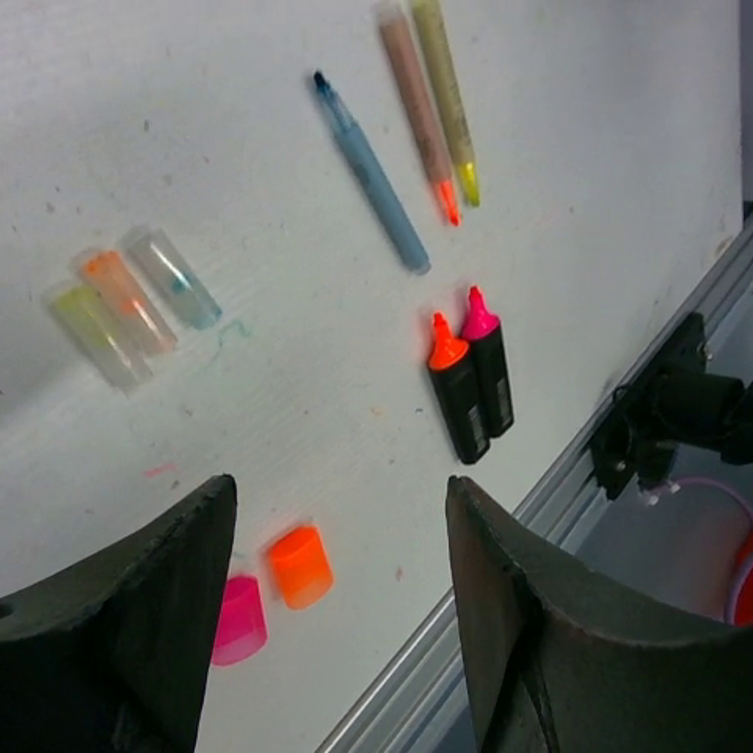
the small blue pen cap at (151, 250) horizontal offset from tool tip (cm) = 7.5 left
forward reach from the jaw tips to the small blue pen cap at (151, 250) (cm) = 10.1
